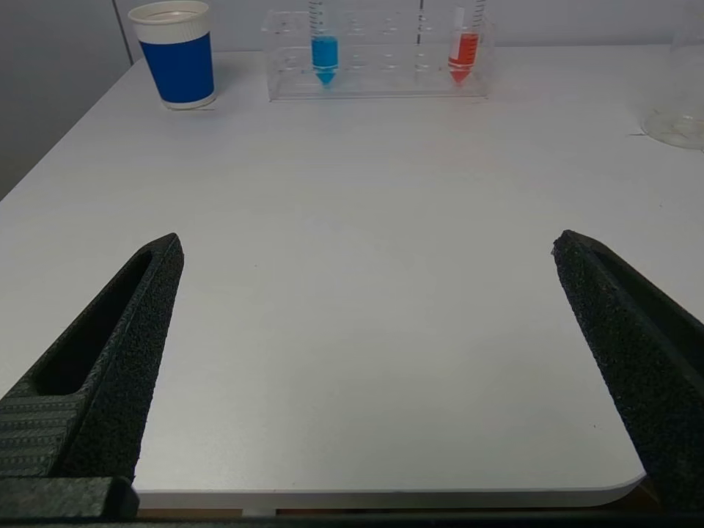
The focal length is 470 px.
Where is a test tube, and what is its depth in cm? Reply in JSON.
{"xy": [460, 70], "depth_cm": 51.3}
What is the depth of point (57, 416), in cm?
6.9
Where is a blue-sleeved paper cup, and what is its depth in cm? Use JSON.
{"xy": [170, 23], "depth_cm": 43.9}
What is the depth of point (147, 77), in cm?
58.2
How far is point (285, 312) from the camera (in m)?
0.28
